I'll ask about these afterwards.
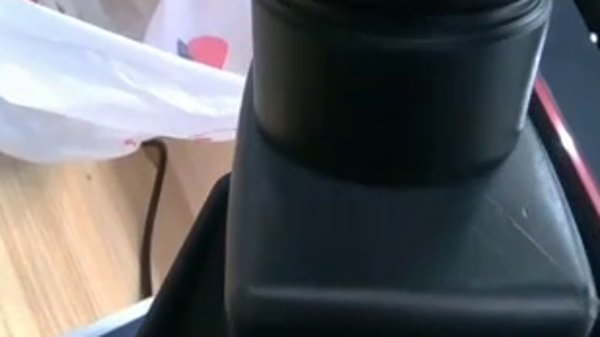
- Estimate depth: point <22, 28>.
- It's 19.7cm away.
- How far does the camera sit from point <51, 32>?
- Maybe 19.9cm.
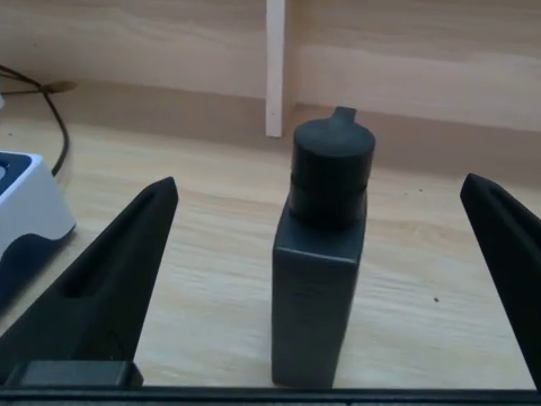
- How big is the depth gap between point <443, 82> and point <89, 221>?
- That's about 12.0cm.
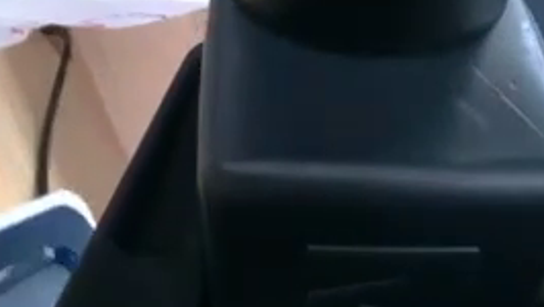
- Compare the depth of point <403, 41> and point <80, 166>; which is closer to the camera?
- The nearer one is point <403, 41>.
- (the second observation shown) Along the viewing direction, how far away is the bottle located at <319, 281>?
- Roughly 14.1cm from the viewpoint.
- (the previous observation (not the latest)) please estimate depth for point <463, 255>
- About 27.8cm.
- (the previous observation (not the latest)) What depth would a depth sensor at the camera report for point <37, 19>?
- Its depth is about 53.7cm.
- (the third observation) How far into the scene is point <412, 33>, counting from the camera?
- I'd say 6.7cm.
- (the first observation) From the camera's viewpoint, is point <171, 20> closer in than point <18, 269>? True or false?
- False
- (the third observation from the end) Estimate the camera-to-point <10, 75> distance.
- I'd estimate 20.4cm.
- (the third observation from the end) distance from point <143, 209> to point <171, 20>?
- About 11.5cm.
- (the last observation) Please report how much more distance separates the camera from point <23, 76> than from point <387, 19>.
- Around 30.1cm, I think.
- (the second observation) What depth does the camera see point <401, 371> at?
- It's about 20.9cm away.
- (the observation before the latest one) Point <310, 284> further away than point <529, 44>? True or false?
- False
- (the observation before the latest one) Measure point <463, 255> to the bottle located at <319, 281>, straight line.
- Roughly 19.0cm in a straight line.
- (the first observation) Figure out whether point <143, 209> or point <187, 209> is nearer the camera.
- I'd say point <143, 209>.
